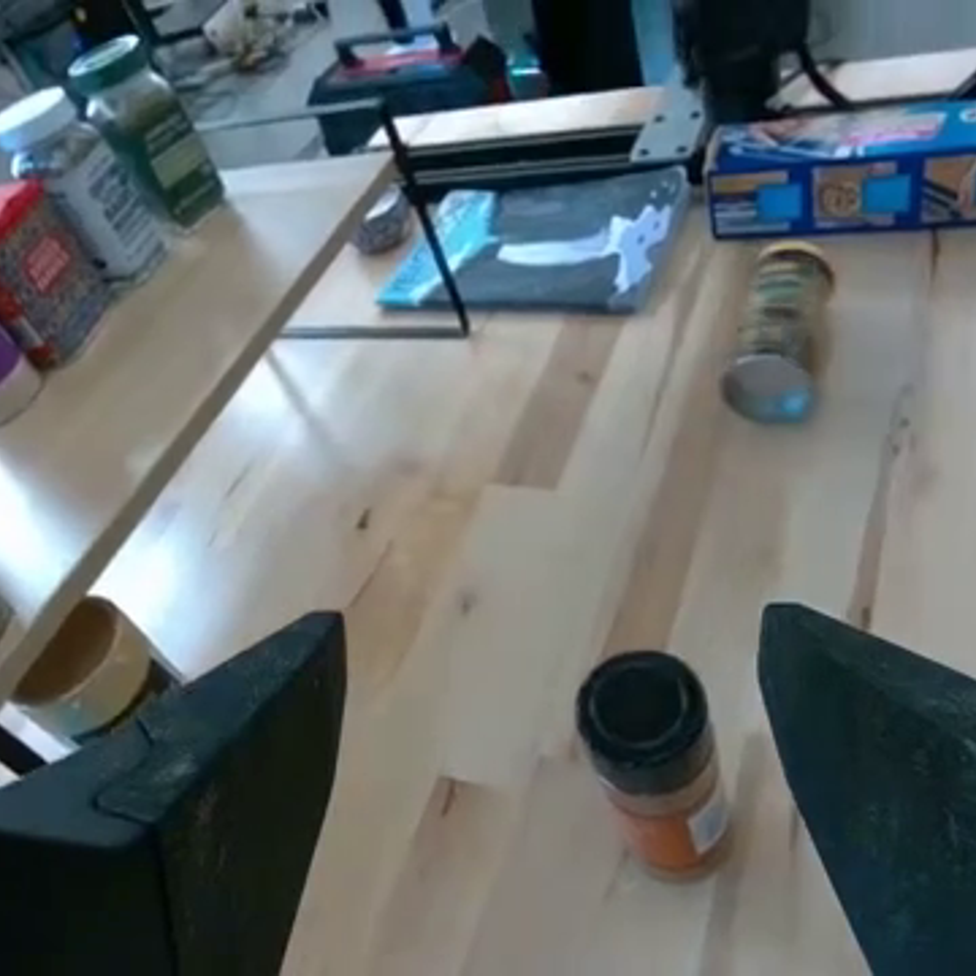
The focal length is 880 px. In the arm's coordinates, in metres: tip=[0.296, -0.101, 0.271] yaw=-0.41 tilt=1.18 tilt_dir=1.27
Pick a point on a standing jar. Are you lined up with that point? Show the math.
Standing jar: at (643, 760)
Where the gripper would land if lowered vertically: below the picture
Gap right in the picture ~ 0.003 m
Gap up in the picture ~ 0.081 m
Picture right, in the arm's axes = (cos(yaw), sin(yaw)) = (cos(-0.41), sin(-0.41)) = (0.917, -0.399)
Picture up, in the arm's axes = (-sin(yaw), cos(yaw)) = (0.399, 0.917)
Move = gap right * picture right + gap up * picture up = 0.003 * (0.917, -0.399) + 0.081 * (0.399, 0.917) = (0.035, 0.073) m
Target = tip + move = (0.296, -0.101) + (0.035, 0.073) = (0.331, -0.028) m
Distance to move = sqrt(0.035**2 + 0.073**2) = 0.081 m
Lined up (within 0.02 m)? 0.081 >= 0.02, so no
